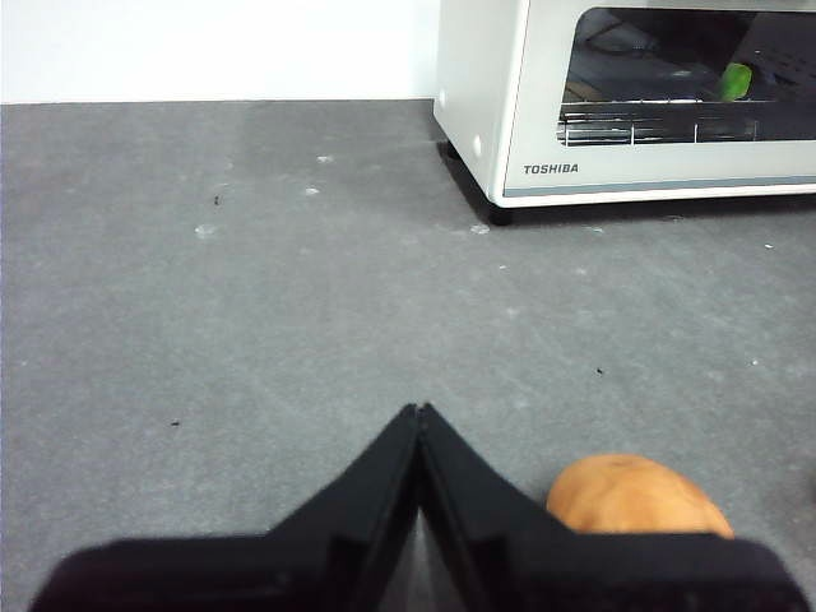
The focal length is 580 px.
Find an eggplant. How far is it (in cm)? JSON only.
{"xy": [736, 82], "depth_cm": 41.0}
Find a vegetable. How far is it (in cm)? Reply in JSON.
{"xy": [631, 495], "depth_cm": 18.6}
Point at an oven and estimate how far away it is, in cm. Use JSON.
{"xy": [485, 77], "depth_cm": 41.7}
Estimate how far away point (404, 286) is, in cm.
38.1
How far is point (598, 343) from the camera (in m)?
0.341
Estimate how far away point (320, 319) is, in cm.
34.8
